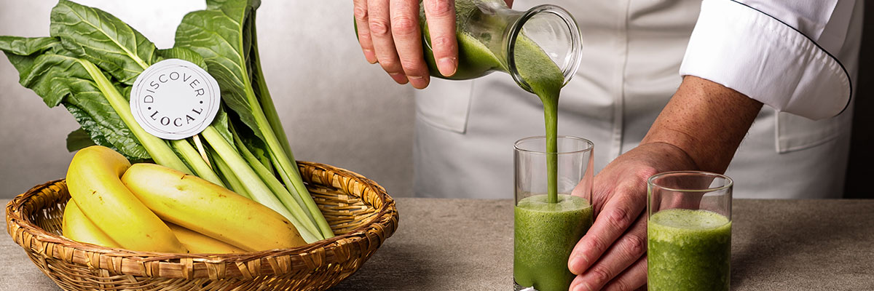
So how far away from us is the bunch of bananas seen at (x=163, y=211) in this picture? About 104.6 cm.
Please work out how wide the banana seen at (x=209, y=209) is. About 4.1 cm.
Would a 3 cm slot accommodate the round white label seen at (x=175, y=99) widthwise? No.
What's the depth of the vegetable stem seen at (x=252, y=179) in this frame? About 116.1 cm.
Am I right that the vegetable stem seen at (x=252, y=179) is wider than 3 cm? No.
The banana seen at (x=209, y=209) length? About 16.2 cm.
